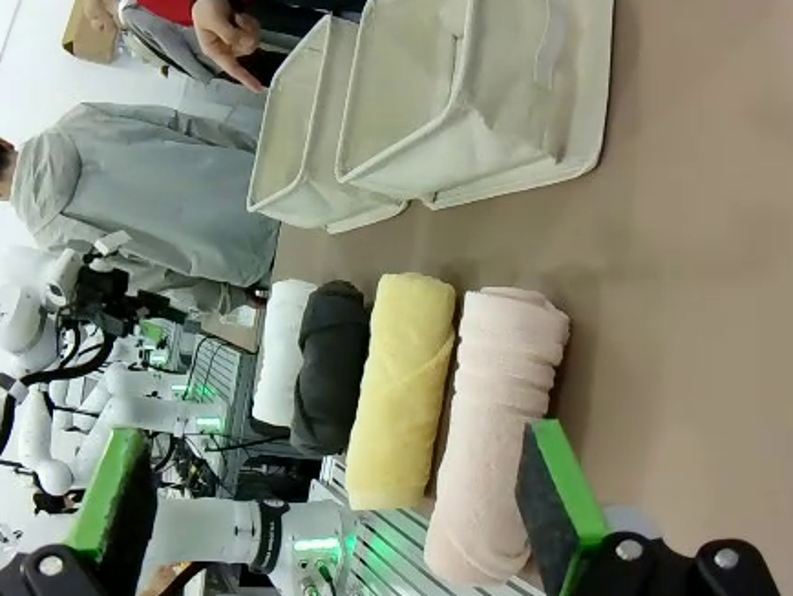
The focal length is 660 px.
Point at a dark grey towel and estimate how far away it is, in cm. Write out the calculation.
Pixel: (333, 335)
Opposite edges: (322, 456), (339, 281)
Apparent size = √((339 - 322)² + (456 - 281)²) = 176 px
True size ≈ 21.3 cm
Distance = focal length × true size / apparent size = 660 × 21.3 / 176 = 79.9 cm
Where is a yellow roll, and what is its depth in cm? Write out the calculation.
Pixel: (410, 353)
Opposite edges: (380, 509), (422, 277)
Apparent size = √((422 - 380)² + (509 - 277)²) = 236 px
True size ≈ 21.8 cm
Distance = focal length × true size / apparent size = 660 × 21.8 / 236 = 61.0 cm
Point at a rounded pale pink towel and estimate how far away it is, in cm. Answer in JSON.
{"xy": [516, 335], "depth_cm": 44.7}
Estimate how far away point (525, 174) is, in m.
0.528
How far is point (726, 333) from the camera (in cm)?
34.4
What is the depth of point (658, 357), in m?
0.390
